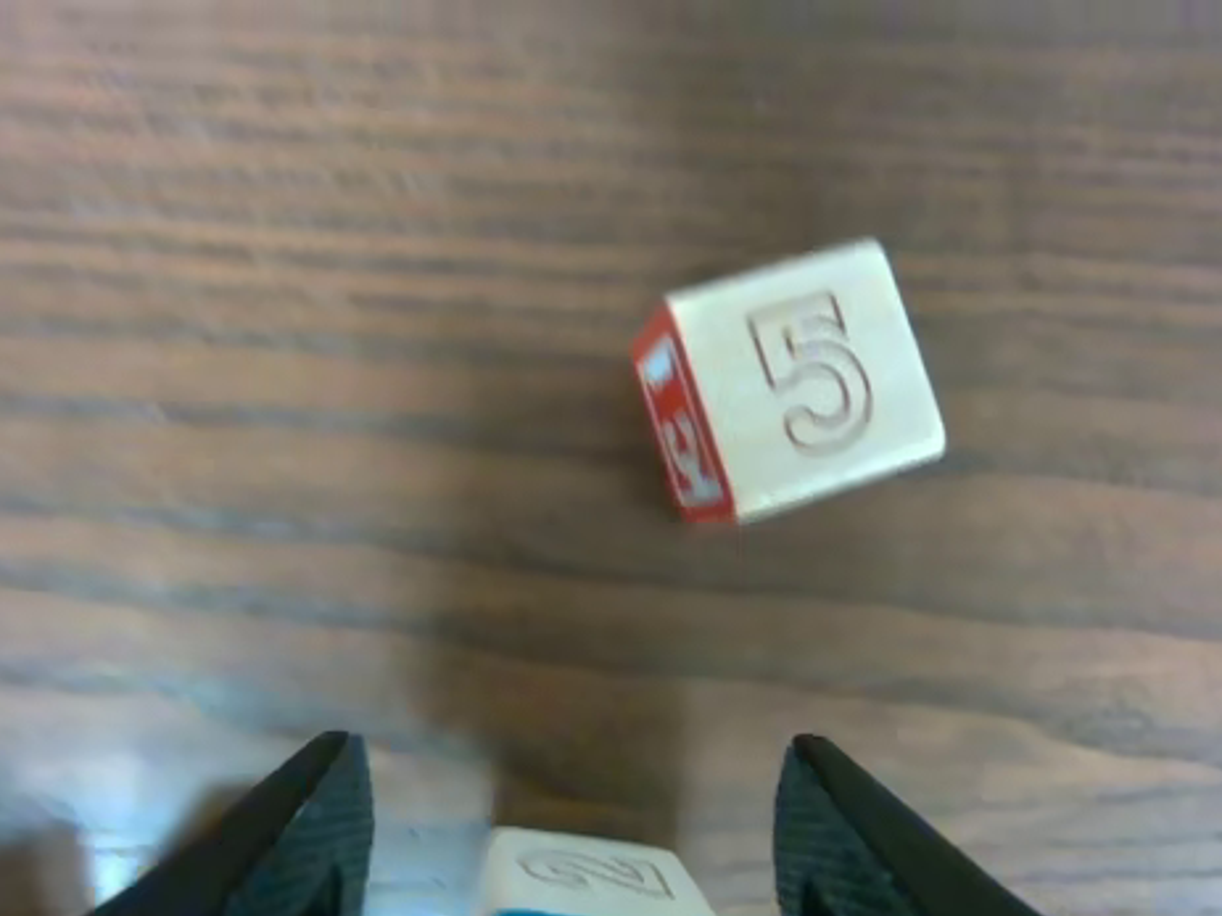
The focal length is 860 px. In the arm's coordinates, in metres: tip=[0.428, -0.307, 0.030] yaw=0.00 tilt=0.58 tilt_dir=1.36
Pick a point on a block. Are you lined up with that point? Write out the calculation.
Block: at (779, 360)
Where the gripper would land: (528, 723)
Error right in the image ~ 0.028 m
Error up in the image ~ 0.050 m
Image right, in the arm's axes = (cos(yaw), sin(yaw)) = (cos(0.00), sin(0.00)) = (1.000, 0.000)
Image up, in the arm's axes = (-sin(yaw), cos(yaw)) = (0.000, 1.000)
Move = error right * image right + error up * image up = 0.028 * (1.000, 0.000) + 0.050 * (0.000, 1.000) = (0.028, 0.050) m
Goal = tip + move = (0.428, -0.307) + (0.028, 0.050) = (0.456, -0.257) m
Length of the move = sqrt(0.028**2 + 0.050**2) = 0.057 m
Lined up (within 0.02 m)? 0.057 >= 0.02, so no
